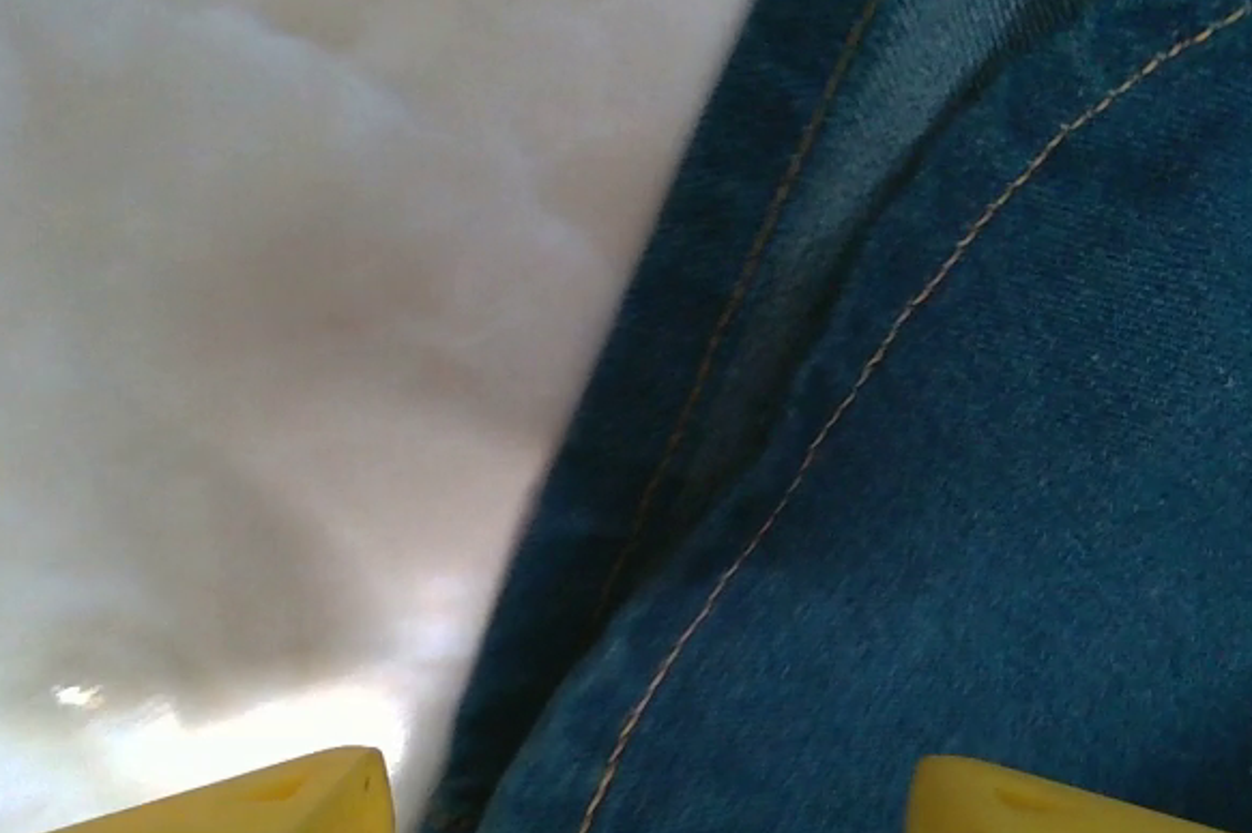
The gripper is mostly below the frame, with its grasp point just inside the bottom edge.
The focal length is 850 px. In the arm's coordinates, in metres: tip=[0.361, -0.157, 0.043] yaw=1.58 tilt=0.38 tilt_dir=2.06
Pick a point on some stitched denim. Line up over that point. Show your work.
Stitched denim: at (1001, 458)
Where the gripper would land: (591, 691)
Gap right in the image ≈ 0.061 m
Gap up in the image ≈ 0.028 m
Image right, in the arm's axes = (cos(yaw), sin(yaw)) = (cos(1.58), sin(1.58)) = (-0.009, 1.000)
Image up, in the arm's axes = (-sin(yaw), cos(yaw)) = (-1.000, -0.009)
Move = gap right × image right + gap up × image up = 0.061 × (-0.009, 1.000) + 0.028 × (-1.000, -0.009) = (-0.029, 0.061) m
Target = tip + move = (0.361, -0.157) + (-0.029, 0.061) = (0.332, -0.096) m
Distance to move = √((-0.029)² + 0.061²) = 0.068 m
Already lined up (within 0.02 m)? 0.068 ≥ 0.02, so no
